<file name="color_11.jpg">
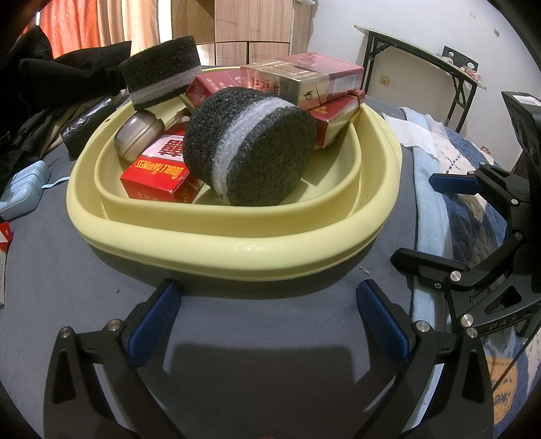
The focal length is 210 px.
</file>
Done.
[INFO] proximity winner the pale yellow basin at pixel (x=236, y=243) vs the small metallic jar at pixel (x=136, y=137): The pale yellow basin.
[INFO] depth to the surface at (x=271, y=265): 7 cm.
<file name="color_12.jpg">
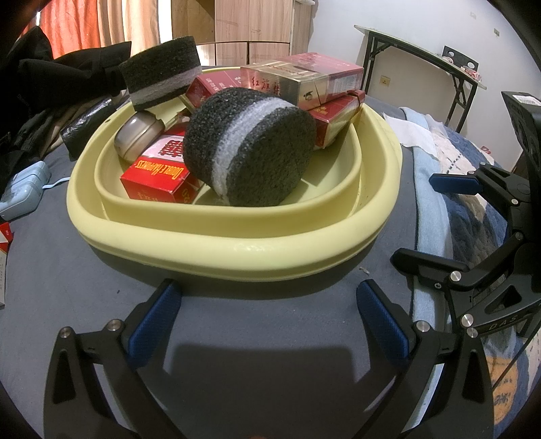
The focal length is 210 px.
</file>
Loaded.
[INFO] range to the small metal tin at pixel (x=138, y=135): 12 cm.
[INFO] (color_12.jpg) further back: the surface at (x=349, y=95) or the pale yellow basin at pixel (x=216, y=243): The surface at (x=349, y=95).
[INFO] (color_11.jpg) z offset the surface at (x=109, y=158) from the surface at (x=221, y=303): 2 cm.
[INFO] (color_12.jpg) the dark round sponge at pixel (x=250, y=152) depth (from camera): 8 cm.
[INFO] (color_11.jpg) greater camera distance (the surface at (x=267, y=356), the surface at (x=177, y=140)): The surface at (x=177, y=140).
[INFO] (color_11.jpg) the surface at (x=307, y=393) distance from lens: 8 cm.
